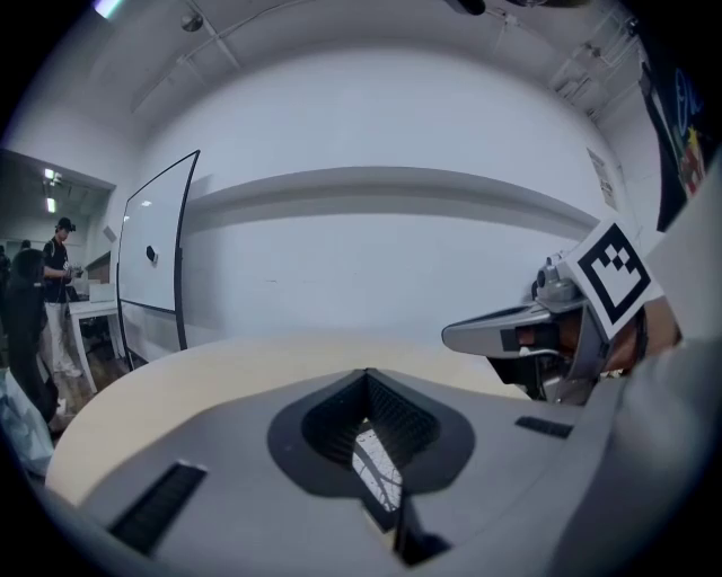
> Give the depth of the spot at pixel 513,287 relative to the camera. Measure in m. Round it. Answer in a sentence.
The z-distance from the camera to the spot at pixel 513,287 is 0.77 metres.
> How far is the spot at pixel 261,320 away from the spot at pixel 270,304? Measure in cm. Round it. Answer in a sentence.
The distance of the spot at pixel 261,320 from the spot at pixel 270,304 is about 12 centimetres.
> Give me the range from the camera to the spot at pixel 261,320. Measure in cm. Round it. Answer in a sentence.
The estimated depth of the spot at pixel 261,320 from the camera is 91 centimetres.
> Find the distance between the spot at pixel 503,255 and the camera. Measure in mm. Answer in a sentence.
The distance from the camera to the spot at pixel 503,255 is 769 millimetres.
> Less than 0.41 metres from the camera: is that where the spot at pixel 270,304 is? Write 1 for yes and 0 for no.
0
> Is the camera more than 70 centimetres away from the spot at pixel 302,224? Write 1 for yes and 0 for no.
1
